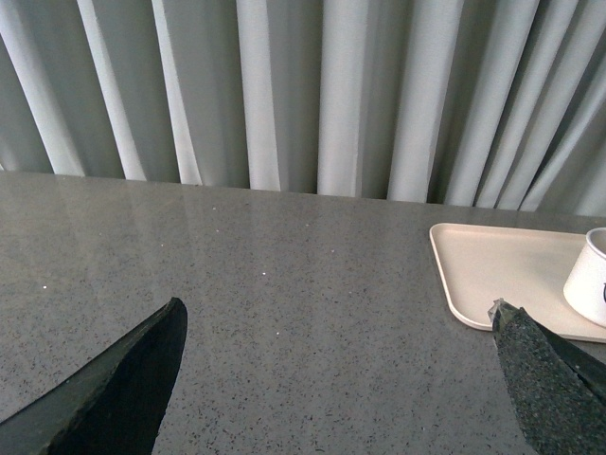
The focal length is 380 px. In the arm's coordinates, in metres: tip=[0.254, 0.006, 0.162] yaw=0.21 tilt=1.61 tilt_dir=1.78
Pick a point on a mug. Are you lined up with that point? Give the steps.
Mug: at (585, 283)
Spot straight below the gripper: below the picture
Gap right in the picture ≈ 0.303 m
Gap up in the picture ≈ 0.253 m
Picture right, in the arm's axes = (cos(yaw), sin(yaw)) = (cos(0.21), sin(0.21)) = (0.978, 0.208)
Picture up, in the arm's axes = (-sin(yaw), cos(yaw)) = (-0.208, 0.978)
Move = gap right × picture right + gap up × picture up = 0.303 × (0.978, 0.208) + 0.253 × (-0.208, 0.978) = (0.244, 0.310) m
New position = tip + move = (0.254, 0.006) + (0.244, 0.310) = (0.498, 0.316) m
Length of the move = √(0.244² + 0.310²) = 0.395 m
Lined up (within 0.02 m)? 0.395 ≥ 0.02, so no
